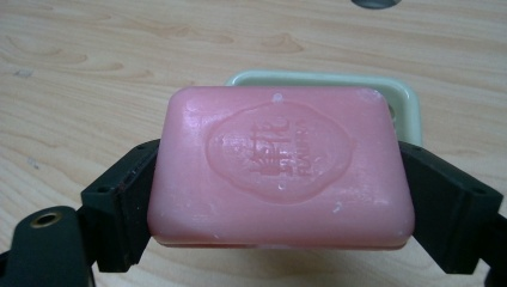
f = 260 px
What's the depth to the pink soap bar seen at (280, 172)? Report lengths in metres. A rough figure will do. Estimated at 0.07 metres.
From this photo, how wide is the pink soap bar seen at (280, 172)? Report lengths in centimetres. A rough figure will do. roughly 5 centimetres
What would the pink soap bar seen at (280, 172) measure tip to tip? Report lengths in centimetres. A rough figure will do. It's about 7 centimetres long.
